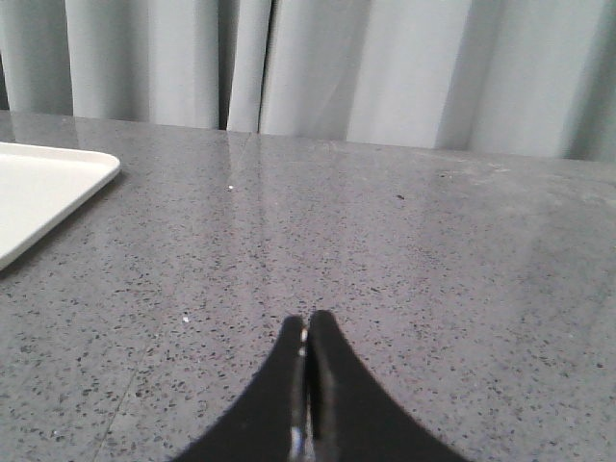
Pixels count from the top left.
i need the depth for the surface at (361,324)
(in inches) Leave out the unit.

10.6

What distance is the surface at (118,404) from the camera at, in inches? Leave out the unit.

8.1

please estimate depth for the surface at (305,31)
(in inches) Leave out the unit.

22.8

Work out which of the surface at (514,87) and the surface at (222,333) is closer to the camera.

surface at (222,333)

I want the one farther from the camera, the surface at (123,352) or the surface at (203,106).

surface at (203,106)

Estimate, in the real 3D scene, the distance from the surface at (203,106) to the surface at (222,333). (in inches) Leave out the unit.

16.9

